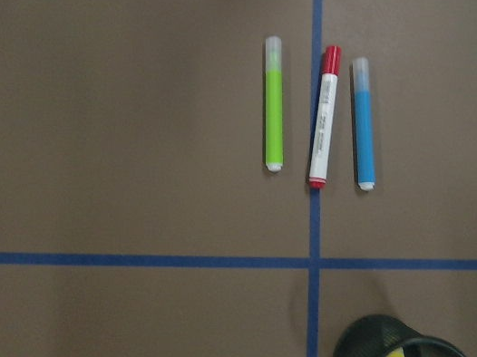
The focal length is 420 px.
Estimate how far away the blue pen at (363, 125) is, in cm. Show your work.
True span ~ 13.6 cm
Edge pixels: (359, 58), (367, 190)
Apparent span = sqrt((367 - 359)**2 + (190 - 58)**2) = 132 px
Depth = focal length * true span / apparent span = 420 * 13.6 / 132 = 43.3 cm
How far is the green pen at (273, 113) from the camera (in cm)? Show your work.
True span ~ 13.8 cm
Edge pixels: (273, 36), (273, 171)
Apparent span = 171 - 36 = 135 px
Depth = focal length * true span / apparent span = 420 * 13.8 / 135 = 42.9 cm
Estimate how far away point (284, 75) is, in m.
0.419
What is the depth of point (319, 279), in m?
0.389
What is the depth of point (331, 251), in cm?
39.5
